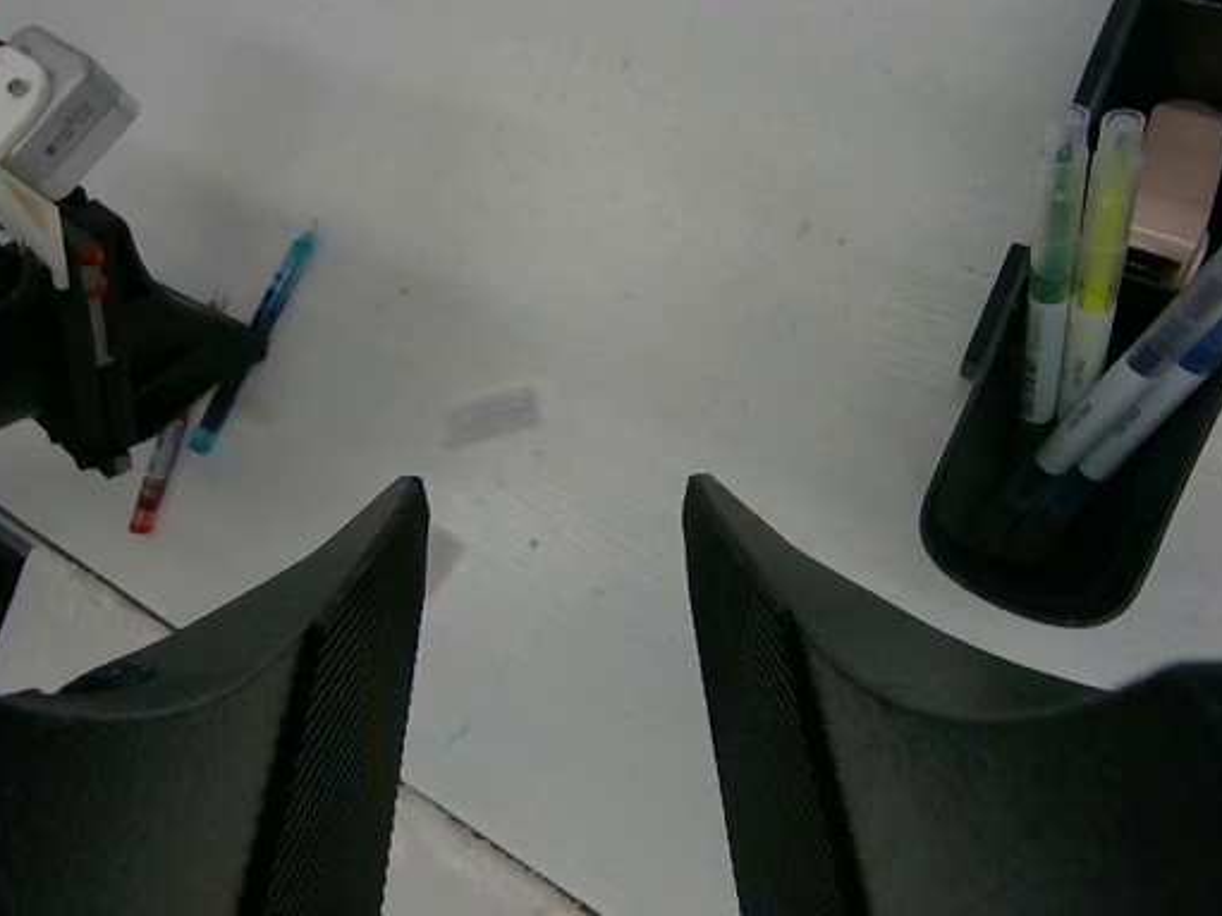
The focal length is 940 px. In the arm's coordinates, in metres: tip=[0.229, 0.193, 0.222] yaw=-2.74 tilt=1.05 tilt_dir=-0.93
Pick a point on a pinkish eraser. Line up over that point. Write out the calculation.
Pinkish eraser: at (1182, 190)
Going straight down, the gripper lands at: (785, 474)
Error right in the picture: about 0.120 m
Error up in the picture: about 0.076 m
Picture right, in the arm's axes = (cos(yaw), sin(yaw)) = (cos(-2.74), sin(-2.74)) = (-0.920, -0.391)
Picture up, in the arm's axes = (-sin(yaw), cos(yaw)) = (0.391, -0.920)
Move = error right * picture right + error up * picture up = 0.120 * (-0.920, -0.391) + 0.076 * (0.391, -0.920) = (-0.081, -0.117) m
Target = tip + move = (0.229, 0.193) + (-0.081, -0.117) = (0.148, 0.076) m
Distance to move = sqrt((-0.081)^2 + (-0.117)^2) = 0.142 m
Lined up already (within 0.02 m)? 0.142 >= 0.02, so no
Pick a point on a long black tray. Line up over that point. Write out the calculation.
Long black tray: at (1051, 582)
Going straight down, the gripper lands at: (785, 474)
Error right in the picture: about 0.081 m
Error up in the picture: about -0.029 m
Picture right, in the arm's axes = (cos(yaw), sin(yaw)) = (cos(-2.74), sin(-2.74)) = (-0.920, -0.391)
Picture up, in the arm's axes = (-sin(yaw), cos(yaw)) = (0.391, -0.920)
Move = error right * picture right + error up * picture up = 0.081 * (-0.920, -0.391) + (-0.029) * (0.391, -0.920) = (-0.086, -0.005) m
Target = tip + move = (0.229, 0.193) + (-0.086, -0.005) = (0.143, 0.188) m
Distance to move = sqrt((-0.086)^2 + (-0.005)^2) = 0.086 m
Lined up already (within 0.02 m)? 0.086 >= 0.02, so no
